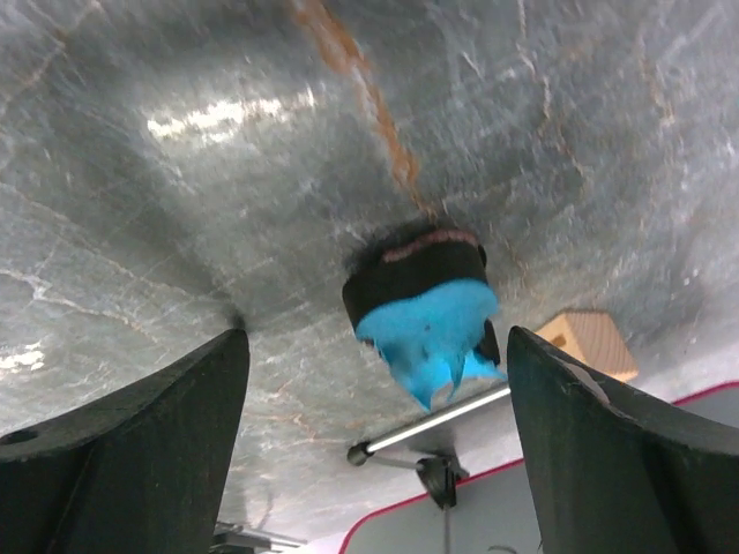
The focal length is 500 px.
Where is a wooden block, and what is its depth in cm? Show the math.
Location: (582, 334)
Edge pixels: (557, 316), (635, 361)
Size in the image = √((635 − 557)² + (361 − 316)²) = 90 px
Actual size ≈ 3.9 cm
Depth = focal length × actual size ÷ size in the image = 500 × 3.9 ÷ 90 = 21.7 cm
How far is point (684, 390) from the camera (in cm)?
47.4
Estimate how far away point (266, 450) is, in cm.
26.8
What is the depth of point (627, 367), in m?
0.204
